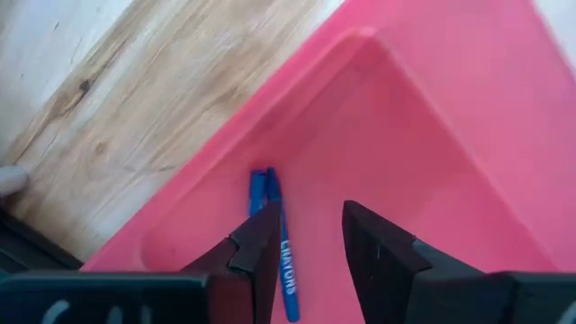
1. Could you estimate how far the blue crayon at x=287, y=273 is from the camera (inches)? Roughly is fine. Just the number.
6
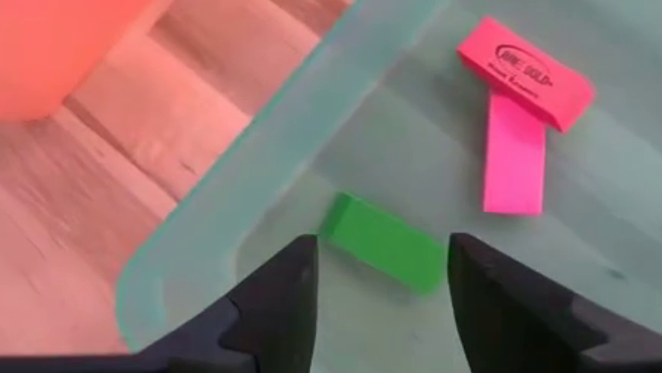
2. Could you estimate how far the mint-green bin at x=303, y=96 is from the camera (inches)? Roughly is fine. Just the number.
8
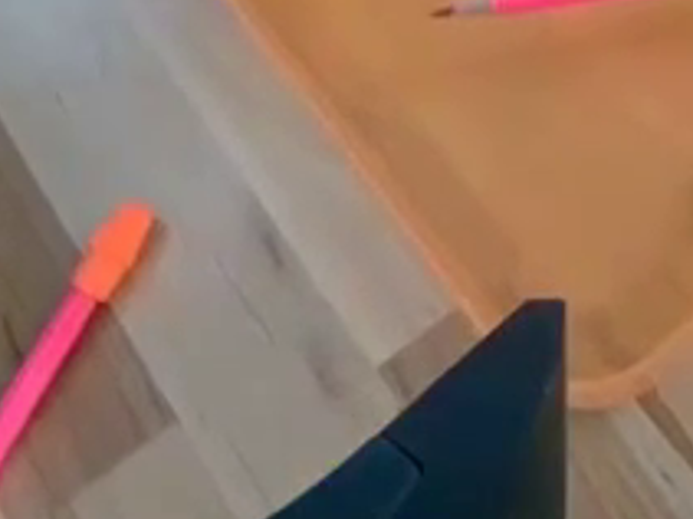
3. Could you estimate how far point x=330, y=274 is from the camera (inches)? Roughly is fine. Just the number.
11
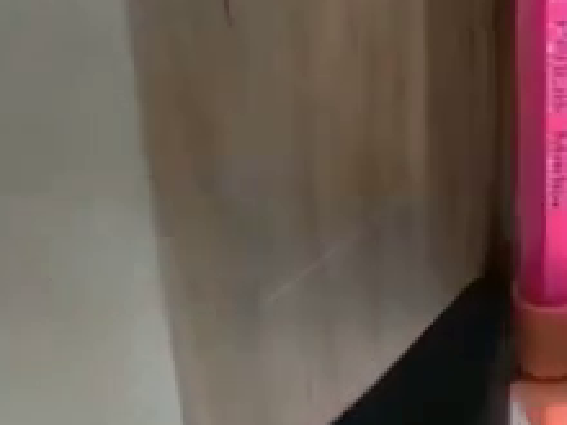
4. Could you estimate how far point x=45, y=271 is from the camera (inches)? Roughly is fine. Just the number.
4
